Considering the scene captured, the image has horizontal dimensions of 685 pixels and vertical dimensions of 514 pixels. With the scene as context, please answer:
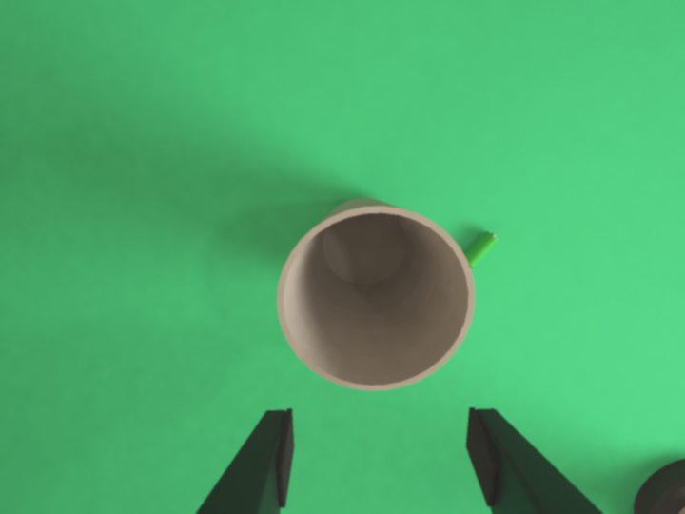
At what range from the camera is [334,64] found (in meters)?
0.280

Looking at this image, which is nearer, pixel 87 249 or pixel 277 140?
pixel 277 140

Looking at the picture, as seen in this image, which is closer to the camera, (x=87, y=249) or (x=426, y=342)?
(x=426, y=342)

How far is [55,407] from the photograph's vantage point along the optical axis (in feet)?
1.143

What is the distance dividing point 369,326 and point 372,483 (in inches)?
7.01

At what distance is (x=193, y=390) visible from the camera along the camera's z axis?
34.4 cm

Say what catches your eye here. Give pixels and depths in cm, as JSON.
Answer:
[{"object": "cup", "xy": [375, 296], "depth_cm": 29.9}, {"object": "battery", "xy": [480, 248], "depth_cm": 30.3}]

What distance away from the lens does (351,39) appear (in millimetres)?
276

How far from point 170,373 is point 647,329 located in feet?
1.172

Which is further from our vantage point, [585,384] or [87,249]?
[585,384]

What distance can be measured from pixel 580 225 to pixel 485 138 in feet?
0.300

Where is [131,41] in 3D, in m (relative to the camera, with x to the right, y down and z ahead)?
(-0.130, -0.132, 0.276)

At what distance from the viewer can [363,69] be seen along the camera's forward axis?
11.05 inches

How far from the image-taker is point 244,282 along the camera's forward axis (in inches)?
12.59

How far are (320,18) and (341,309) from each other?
0.583ft

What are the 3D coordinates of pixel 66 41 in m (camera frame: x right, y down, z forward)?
(-0.170, -0.132, 0.276)

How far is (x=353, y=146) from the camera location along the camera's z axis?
0.964 ft

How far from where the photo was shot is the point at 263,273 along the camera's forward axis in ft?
1.044
